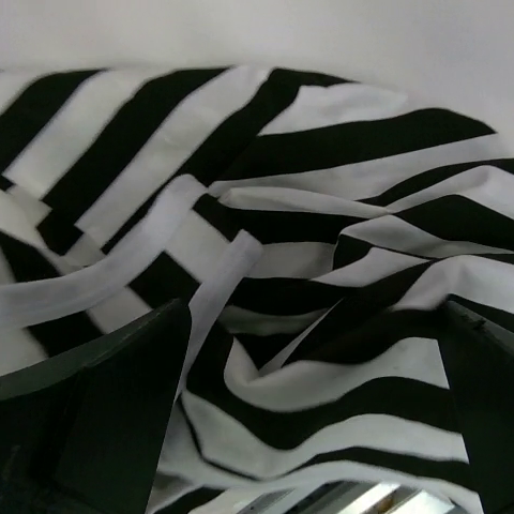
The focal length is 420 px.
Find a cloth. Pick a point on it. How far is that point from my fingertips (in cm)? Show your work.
Where the fingertips would meet: pixel (315, 315), depth ≈ 14.9 cm
Cloth: pixel (315, 209), depth ≈ 18.0 cm
Ahead = object depth − fingertip depth = 18.0 − 14.9 = 3.1 cm
Right of the fingertips ≈ 0.0 cm
Down from the fingertips ≈ -4.2 cm
Distance = √(ahead² + right² + down²) = √(3.1² + 0.0² + (-4.2)²) = 5.2 cm
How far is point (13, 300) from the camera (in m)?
0.12
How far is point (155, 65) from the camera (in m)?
0.21
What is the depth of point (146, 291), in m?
0.16
